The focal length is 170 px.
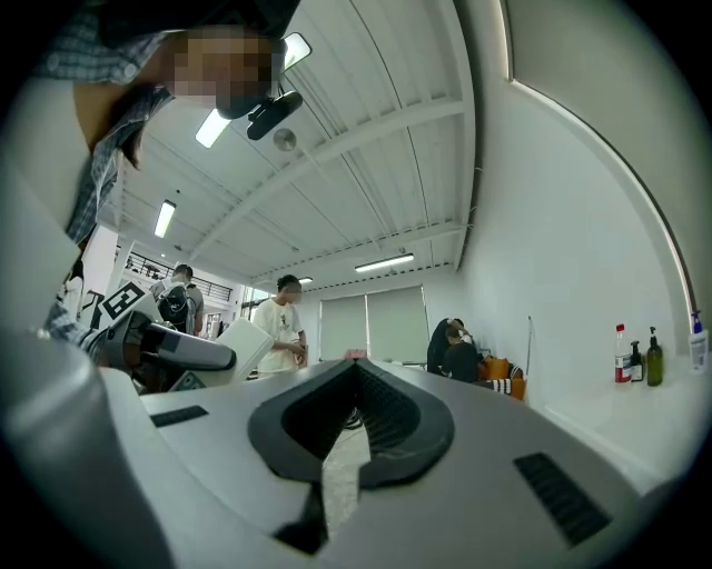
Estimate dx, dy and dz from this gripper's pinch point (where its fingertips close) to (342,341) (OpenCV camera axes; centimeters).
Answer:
(-46.5, 186.2, 489.1)

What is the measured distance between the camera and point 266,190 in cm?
170.7

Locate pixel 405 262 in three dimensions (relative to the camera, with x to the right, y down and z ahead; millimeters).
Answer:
(1200, -419, 4114)

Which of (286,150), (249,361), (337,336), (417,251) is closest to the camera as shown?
(249,361)

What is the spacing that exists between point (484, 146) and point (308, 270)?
4.23 meters

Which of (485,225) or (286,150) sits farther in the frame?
(485,225)

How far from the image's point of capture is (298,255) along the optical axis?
3.58 m

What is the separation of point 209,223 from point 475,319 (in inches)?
213.29

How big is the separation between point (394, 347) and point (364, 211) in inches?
140.00

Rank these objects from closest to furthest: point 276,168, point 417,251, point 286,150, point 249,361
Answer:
point 249,361 → point 286,150 → point 276,168 → point 417,251

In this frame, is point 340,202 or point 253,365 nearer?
point 253,365

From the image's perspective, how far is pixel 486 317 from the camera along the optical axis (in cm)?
239.4

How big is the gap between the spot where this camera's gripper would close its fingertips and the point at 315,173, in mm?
2148

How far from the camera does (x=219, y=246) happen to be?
2967 mm

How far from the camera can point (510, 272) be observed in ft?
4.72

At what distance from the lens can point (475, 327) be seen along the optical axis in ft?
10.38

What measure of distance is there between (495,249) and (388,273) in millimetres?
3182

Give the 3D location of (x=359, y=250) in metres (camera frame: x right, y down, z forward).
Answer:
(0.047, -0.563, 3.236)

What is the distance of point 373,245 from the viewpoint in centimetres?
313.6

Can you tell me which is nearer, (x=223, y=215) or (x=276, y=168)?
(x=276, y=168)

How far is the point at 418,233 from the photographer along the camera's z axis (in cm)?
275.6

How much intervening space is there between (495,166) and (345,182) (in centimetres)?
164.9

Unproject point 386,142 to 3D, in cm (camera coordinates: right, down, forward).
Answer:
(29.6, -139.3, 142.9)

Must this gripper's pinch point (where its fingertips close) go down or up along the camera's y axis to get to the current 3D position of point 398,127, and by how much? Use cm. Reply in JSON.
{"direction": "up", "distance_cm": 135.2}

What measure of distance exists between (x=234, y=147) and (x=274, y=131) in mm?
494

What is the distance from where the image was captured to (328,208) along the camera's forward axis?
7.618 feet

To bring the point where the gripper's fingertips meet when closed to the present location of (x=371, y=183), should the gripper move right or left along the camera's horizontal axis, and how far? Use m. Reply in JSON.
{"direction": "right", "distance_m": 0.176}
